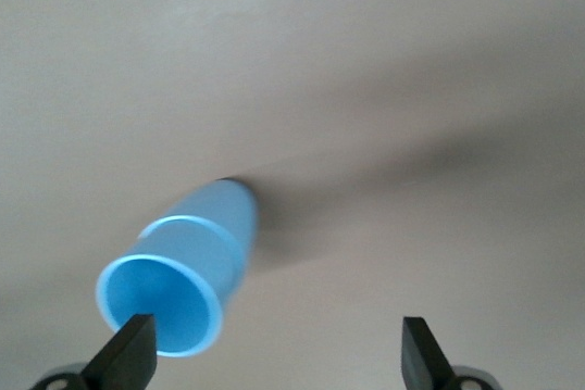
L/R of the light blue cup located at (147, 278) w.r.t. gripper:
left
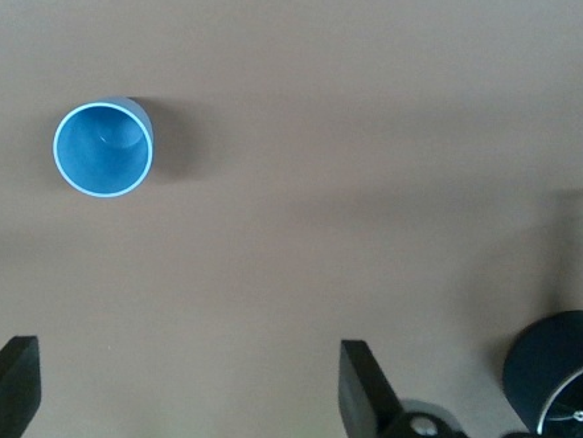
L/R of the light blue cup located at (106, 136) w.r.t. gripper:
left
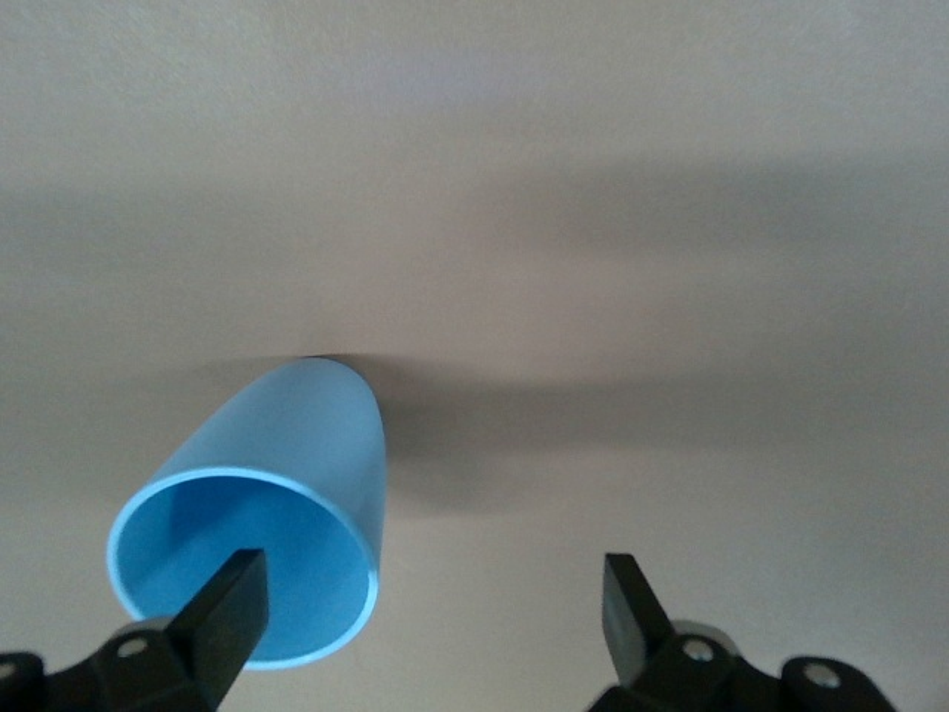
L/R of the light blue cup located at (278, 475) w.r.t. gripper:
left
